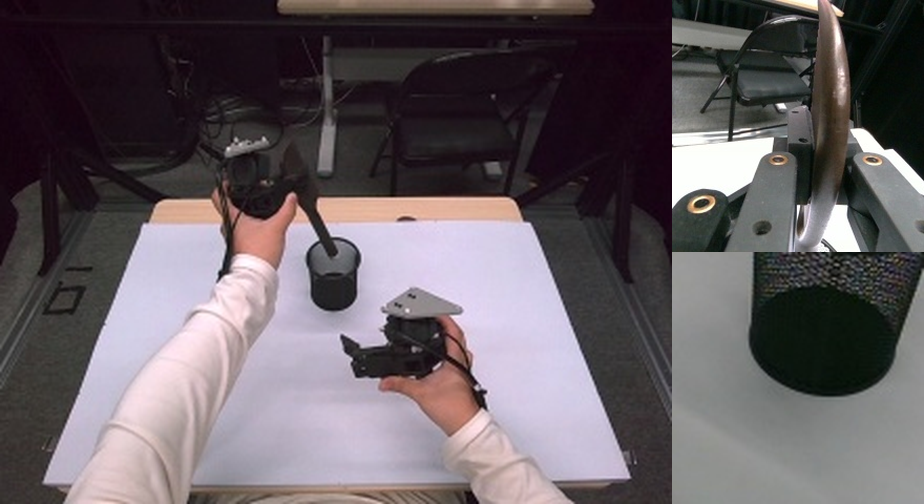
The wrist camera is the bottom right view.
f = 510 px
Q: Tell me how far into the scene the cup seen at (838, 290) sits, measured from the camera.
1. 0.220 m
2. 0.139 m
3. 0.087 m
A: 1.
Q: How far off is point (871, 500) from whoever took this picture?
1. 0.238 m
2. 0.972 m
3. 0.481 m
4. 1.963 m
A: 1.
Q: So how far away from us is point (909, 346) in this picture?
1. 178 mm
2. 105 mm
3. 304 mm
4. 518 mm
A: 3.
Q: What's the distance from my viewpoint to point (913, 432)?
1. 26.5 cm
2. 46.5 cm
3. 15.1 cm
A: 1.
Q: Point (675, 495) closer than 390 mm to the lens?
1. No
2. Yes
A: 2.
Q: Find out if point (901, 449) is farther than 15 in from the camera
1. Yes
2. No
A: 2.
